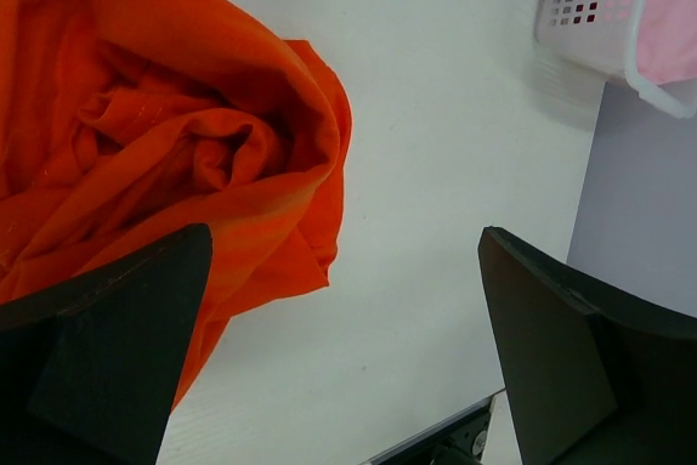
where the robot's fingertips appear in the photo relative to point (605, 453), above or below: Above.
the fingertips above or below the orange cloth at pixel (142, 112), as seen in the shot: Below.
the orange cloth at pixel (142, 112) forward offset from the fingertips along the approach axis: 0.06 m.
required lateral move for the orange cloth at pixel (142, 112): Left.
